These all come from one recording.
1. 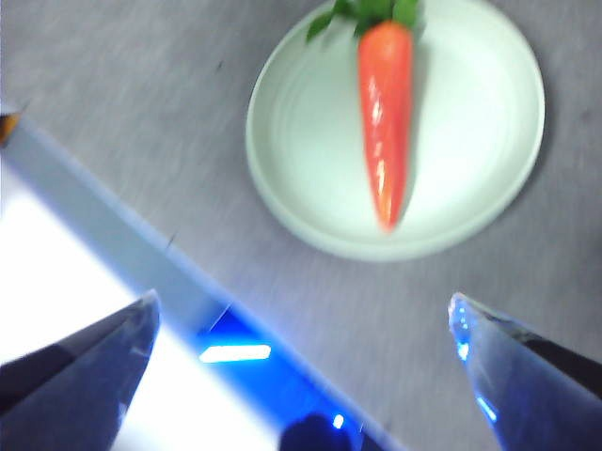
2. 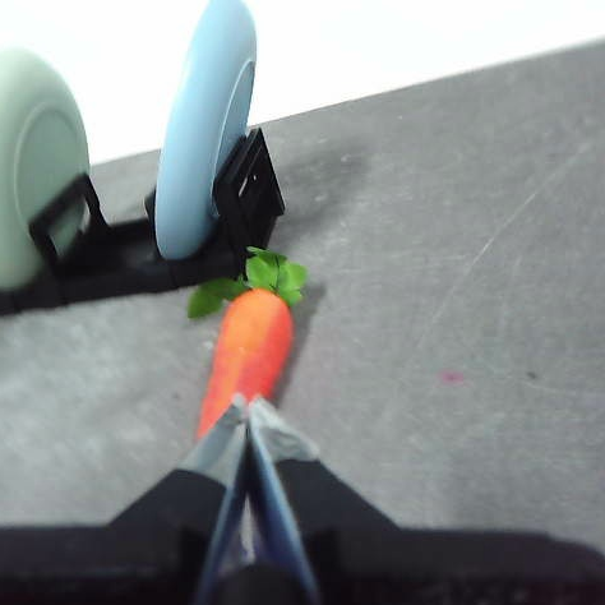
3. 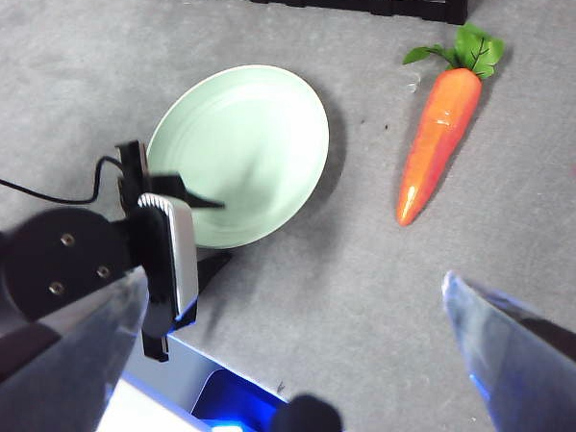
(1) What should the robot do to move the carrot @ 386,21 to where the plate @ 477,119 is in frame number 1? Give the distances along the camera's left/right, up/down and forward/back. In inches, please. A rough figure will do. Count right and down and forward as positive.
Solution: (+2, +3, +0)
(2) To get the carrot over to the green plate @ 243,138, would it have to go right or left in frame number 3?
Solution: left
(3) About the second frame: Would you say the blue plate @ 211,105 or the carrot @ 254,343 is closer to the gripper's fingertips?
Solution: carrot
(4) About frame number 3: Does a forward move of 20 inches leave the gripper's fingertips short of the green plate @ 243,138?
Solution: no
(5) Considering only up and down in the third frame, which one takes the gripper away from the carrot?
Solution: down
